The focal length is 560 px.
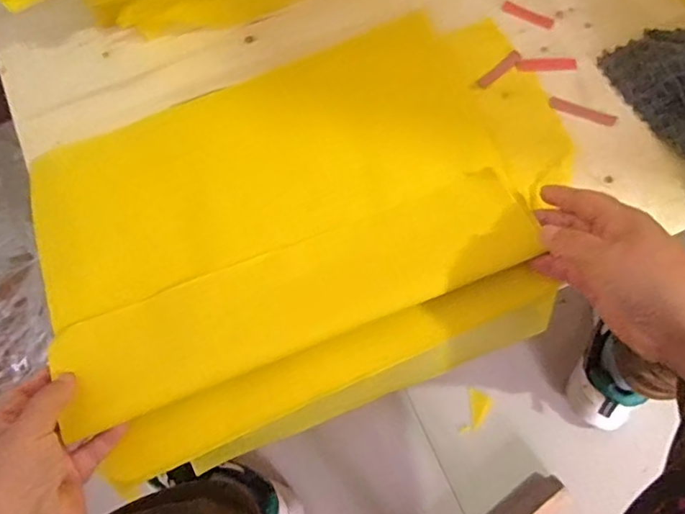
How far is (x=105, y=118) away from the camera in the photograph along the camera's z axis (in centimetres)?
49.8

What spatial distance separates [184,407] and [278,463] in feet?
1.32

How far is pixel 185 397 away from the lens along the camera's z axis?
16.06 inches

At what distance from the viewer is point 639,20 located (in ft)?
1.62

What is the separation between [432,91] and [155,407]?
330 mm

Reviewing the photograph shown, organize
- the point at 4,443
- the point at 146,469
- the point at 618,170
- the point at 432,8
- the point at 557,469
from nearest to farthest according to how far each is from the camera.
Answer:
the point at 4,443
the point at 146,469
the point at 618,170
the point at 432,8
the point at 557,469

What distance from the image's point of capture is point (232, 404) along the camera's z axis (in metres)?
0.41

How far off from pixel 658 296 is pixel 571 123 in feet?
0.65

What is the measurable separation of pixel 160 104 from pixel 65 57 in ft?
0.33

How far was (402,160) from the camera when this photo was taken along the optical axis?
44.0 centimetres

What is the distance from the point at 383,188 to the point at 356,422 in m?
0.46

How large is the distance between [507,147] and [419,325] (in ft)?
0.53

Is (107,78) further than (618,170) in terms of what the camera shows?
Yes

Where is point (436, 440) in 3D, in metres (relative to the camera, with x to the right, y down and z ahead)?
(0.132, 0.258, 0.783)

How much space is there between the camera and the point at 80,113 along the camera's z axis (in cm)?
49.7

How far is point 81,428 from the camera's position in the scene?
1.273ft

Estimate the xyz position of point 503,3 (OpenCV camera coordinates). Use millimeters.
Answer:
(145, -227, 503)

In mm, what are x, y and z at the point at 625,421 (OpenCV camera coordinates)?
(377, 219, 742)

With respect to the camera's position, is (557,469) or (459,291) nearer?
(459,291)

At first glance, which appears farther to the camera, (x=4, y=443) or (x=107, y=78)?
(x=107, y=78)

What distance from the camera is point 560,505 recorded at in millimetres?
726

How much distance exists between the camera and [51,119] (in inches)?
19.43

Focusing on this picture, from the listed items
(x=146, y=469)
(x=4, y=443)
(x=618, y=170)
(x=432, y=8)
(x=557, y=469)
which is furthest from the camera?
(x=557, y=469)
